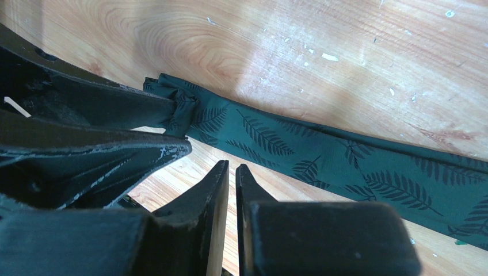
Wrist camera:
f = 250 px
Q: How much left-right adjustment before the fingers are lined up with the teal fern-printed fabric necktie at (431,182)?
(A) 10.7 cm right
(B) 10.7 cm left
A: (A) 10.7 cm right
